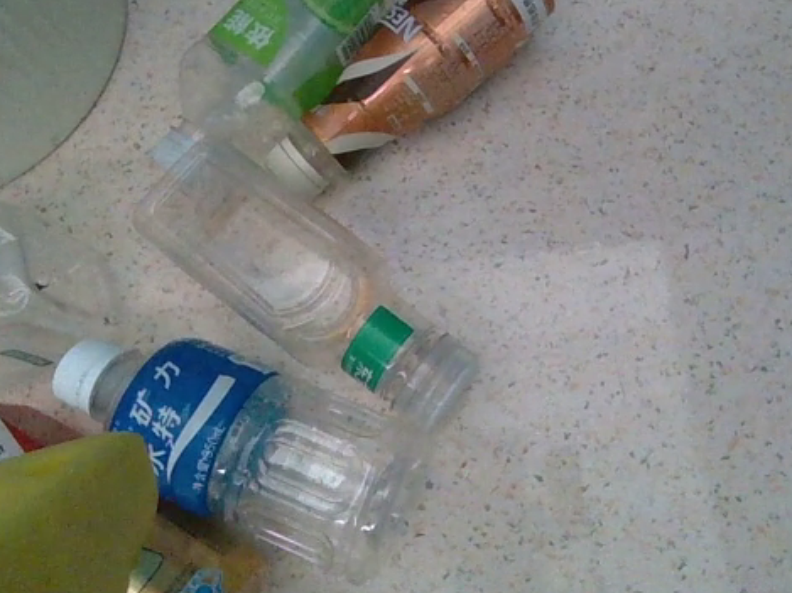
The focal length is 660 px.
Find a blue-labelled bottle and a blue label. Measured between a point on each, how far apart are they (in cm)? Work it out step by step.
Blue-labelled bottle: at (255, 450), depth ≈ 25.3 cm
Blue label: at (191, 389), depth ≈ 26.0 cm
Gap in the image plane ≈ 3.5 cm
Depth gap = 26.0 − 25.3 = 0.7 cm
Total distance = √(gap in the image plane² + depth gap²) = √(3.5² + 0.7²) = 3.6 cm
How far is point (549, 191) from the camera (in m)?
0.346
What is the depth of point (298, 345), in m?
0.281
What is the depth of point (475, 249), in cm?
33.7
